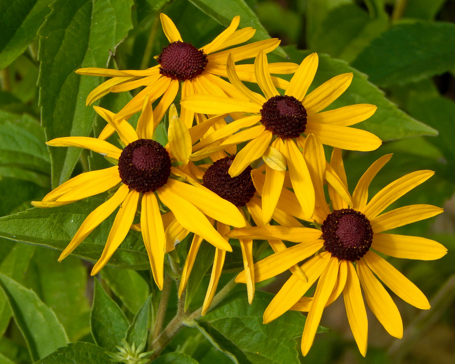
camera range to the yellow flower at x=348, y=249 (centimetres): 21
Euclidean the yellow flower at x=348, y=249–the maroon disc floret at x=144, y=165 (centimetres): 6
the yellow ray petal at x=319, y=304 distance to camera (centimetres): 20
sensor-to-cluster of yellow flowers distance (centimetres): 20
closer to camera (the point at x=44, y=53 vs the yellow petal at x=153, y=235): yellow petal at x=153, y=235
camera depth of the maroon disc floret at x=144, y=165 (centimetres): 20
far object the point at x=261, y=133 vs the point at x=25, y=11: point at x=25, y=11
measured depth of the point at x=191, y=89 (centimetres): 23
